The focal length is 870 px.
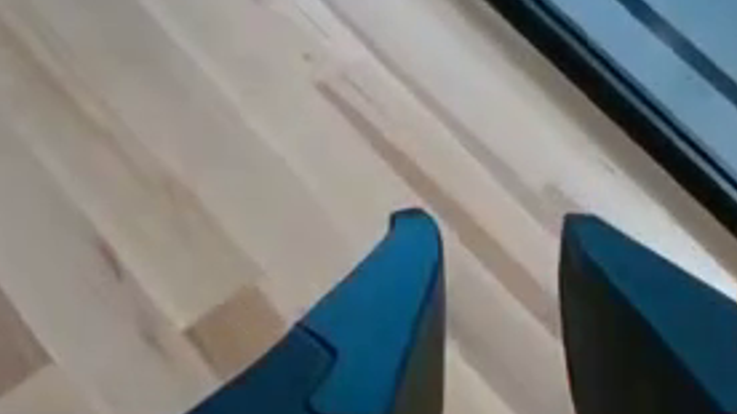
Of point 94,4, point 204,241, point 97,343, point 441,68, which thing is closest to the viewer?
point 97,343

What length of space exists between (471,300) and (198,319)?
0.125 metres

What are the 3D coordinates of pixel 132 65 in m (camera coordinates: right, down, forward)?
(-0.115, -0.070, 0.427)

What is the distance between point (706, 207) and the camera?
0.488m

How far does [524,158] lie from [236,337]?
7.39 inches

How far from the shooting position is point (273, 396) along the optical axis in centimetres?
6.5

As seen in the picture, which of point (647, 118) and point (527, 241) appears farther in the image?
point (647, 118)

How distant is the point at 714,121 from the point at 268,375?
6.366 ft

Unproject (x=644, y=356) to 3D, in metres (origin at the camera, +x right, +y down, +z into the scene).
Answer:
(0.024, 0.013, 0.076)

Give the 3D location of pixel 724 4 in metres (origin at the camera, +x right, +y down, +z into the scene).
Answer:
(0.906, -0.512, 2.095)

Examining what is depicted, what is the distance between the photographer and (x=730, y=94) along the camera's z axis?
1905 mm

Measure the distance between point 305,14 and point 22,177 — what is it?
0.576ft

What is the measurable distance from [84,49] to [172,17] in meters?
0.050

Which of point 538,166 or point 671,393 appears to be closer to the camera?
point 671,393

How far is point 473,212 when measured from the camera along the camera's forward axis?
44.1 cm

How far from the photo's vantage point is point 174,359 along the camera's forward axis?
36.1 centimetres

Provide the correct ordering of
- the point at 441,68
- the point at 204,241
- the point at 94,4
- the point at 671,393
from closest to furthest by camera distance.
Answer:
the point at 671,393, the point at 204,241, the point at 94,4, the point at 441,68

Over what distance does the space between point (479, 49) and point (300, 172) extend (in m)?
0.147

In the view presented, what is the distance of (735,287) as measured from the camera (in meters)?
0.464

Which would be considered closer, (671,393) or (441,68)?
(671,393)

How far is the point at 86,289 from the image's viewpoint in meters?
0.365

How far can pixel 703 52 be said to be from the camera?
1.958 m

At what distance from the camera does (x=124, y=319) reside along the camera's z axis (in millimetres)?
363
